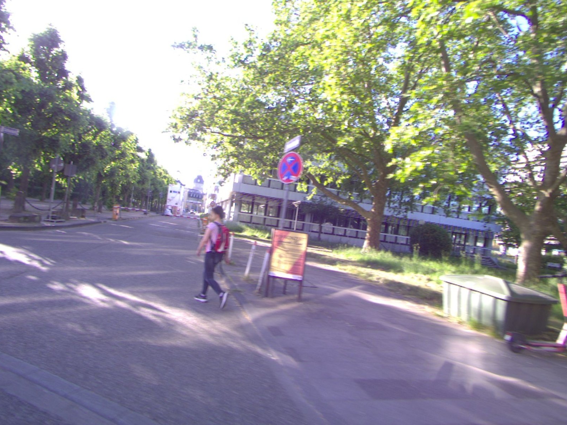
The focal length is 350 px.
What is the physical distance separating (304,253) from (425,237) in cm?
2997

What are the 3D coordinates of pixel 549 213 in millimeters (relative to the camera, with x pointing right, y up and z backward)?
(7968, -36, -10748)

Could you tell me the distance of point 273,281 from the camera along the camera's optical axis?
326 inches

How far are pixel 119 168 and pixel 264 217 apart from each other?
14.2m

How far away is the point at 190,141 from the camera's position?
1784cm

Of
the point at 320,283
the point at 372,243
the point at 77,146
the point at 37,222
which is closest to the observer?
the point at 320,283

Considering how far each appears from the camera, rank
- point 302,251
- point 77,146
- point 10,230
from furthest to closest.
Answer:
point 77,146
point 10,230
point 302,251

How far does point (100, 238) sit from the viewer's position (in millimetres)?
13021

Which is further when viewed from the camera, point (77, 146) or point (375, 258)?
point (77, 146)

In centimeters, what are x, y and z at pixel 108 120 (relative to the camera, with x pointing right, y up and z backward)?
(-1341, 675, -2659)

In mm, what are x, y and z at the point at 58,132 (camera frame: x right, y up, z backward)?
(-12746, 4363, -19482)

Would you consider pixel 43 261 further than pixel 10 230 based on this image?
No

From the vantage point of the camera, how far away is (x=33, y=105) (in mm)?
16977

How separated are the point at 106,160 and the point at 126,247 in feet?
60.5

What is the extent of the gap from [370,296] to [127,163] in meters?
36.9

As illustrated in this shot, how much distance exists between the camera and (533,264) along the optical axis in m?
10.7

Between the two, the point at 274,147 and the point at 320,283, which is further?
the point at 274,147

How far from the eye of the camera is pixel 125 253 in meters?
10.2

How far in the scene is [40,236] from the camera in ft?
37.8

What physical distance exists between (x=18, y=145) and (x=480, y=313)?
20.4m

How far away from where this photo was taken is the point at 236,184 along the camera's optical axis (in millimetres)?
33900

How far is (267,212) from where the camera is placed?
34.8 meters

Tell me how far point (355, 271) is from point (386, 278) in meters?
1.97
